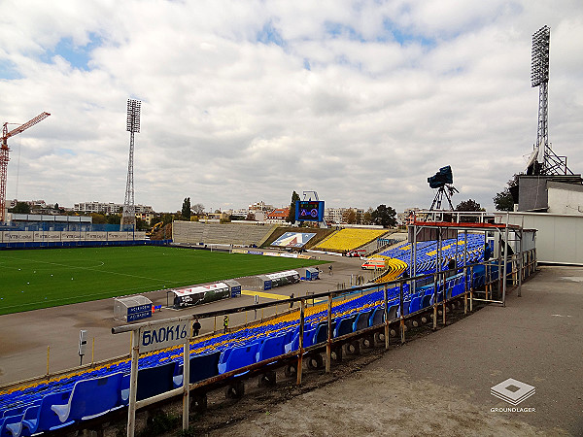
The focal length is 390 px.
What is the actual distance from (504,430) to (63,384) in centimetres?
859

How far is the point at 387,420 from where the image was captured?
683 centimetres

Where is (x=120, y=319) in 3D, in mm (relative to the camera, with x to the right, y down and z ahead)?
(-11375, 6709, 25922)

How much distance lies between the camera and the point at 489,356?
10.3 m

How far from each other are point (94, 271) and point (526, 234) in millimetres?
46438

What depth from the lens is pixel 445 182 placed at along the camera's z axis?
2298 cm

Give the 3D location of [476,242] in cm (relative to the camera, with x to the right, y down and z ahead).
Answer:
(1821, 234, 3822)

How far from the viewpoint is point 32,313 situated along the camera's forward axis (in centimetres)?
2714

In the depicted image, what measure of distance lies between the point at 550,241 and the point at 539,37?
32821mm

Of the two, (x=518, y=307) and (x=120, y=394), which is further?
(x=518, y=307)

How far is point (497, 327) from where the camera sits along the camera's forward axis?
1347 cm

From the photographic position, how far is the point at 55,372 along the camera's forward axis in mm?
15328

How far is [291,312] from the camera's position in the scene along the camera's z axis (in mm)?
25031

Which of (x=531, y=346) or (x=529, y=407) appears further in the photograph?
(x=531, y=346)

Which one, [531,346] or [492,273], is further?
[492,273]

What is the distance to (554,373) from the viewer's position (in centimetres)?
918

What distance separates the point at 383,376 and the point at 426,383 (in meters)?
0.93

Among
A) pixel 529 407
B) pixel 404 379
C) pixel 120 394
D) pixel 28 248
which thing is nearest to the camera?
pixel 120 394

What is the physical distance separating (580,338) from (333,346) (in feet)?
27.5

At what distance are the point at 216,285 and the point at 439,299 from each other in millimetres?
22770

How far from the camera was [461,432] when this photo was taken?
6477 mm

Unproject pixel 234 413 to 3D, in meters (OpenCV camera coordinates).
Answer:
(-1.03, 3.53, 7.03)

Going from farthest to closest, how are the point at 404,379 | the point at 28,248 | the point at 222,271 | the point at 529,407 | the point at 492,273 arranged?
the point at 28,248, the point at 222,271, the point at 492,273, the point at 404,379, the point at 529,407
